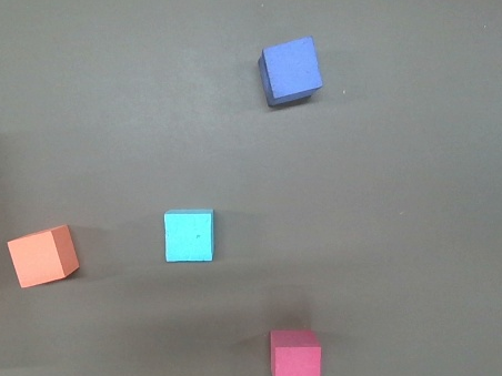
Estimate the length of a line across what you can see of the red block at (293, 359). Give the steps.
True size: about 6.4 cm
Opposite edges: (271, 359), (321, 359)
Size in pixels = 321 - 271 = 50 px
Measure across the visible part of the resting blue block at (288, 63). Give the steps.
True size: about 6.5 cm
Opposite edges: (283, 44), (297, 98)
Size in pixels = sqrt((297 - 283)^2 + (98 - 44)^2) = 56 px
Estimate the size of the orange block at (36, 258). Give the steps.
True size: about 7.6 cm
Opposite edges: (14, 265), (73, 248)
Size in pixels = sqrt((73 - 14)^2 + (265 - 248)^2) = 61 px
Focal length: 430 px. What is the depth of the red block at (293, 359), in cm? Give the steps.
Depth = focal length * true size / size in pixels = 430 * 6.4 / 50 = 55.0 cm
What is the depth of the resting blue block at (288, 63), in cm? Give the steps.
Depth = focal length * true size / size in pixels = 430 * 6.5 / 56 = 49.9 cm
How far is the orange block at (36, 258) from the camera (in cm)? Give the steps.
Depth = focal length * true size / size in pixels = 430 * 7.6 / 61 = 53.6 cm
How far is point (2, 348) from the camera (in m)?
0.623
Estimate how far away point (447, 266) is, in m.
0.589
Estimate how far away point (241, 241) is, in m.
0.591
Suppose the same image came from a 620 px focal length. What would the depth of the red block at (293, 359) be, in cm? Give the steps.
Depth = focal length * true size / size in pixels = 620 * 6.4 / 50 = 79.4 cm
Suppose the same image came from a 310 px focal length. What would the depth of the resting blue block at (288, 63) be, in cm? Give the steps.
Depth = focal length * true size / size in pixels = 310 * 6.5 / 56 = 36.0 cm
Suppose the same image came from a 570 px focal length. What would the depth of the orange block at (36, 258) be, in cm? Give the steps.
Depth = focal length * true size / size in pixels = 570 * 7.6 / 61 = 71.0 cm
